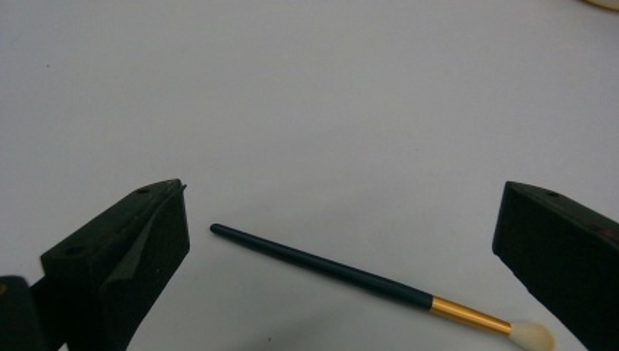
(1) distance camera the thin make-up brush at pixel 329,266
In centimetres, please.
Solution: About 15.1 cm
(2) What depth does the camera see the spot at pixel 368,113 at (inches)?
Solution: About 8.4 in
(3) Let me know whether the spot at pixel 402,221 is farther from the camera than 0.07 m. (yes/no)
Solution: Yes
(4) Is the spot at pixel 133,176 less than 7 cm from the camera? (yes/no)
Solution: No
